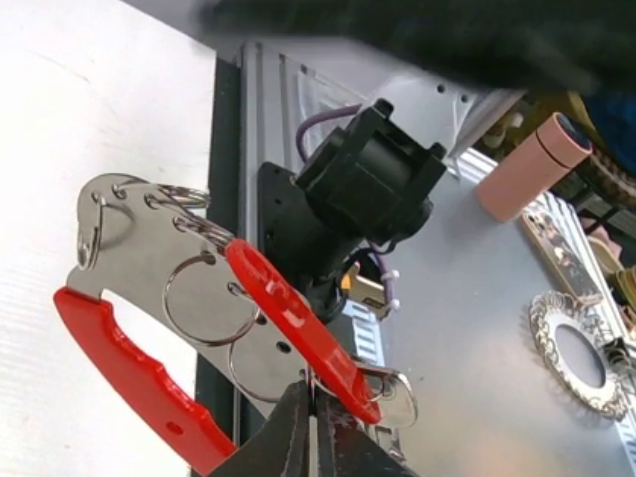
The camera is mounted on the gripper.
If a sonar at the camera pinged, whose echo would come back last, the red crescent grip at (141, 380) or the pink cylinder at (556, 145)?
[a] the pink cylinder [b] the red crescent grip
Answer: [a] the pink cylinder
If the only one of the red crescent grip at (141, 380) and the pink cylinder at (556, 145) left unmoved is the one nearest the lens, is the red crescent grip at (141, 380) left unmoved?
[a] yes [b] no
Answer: [a] yes
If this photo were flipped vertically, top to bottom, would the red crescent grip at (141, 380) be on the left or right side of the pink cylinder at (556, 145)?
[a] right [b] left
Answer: [b] left
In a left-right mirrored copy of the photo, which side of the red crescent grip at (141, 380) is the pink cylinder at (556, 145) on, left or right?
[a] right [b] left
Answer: [b] left
